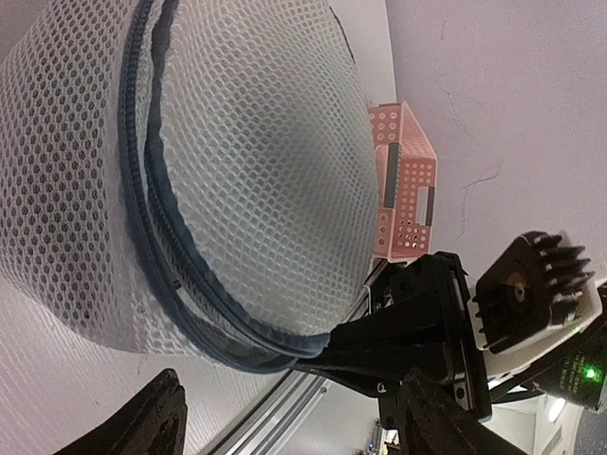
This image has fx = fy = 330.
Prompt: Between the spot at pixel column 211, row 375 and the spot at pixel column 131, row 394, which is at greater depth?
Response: The spot at pixel column 211, row 375

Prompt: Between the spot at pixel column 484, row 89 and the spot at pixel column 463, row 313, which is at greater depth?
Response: The spot at pixel column 484, row 89

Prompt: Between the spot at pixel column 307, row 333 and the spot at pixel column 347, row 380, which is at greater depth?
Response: The spot at pixel column 347, row 380

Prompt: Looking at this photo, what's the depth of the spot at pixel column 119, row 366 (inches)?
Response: Approx. 7.2in

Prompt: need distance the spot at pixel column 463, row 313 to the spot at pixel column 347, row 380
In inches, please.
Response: Approx. 2.8in

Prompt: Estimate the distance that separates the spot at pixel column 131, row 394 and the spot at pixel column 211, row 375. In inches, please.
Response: Approx. 3.3in

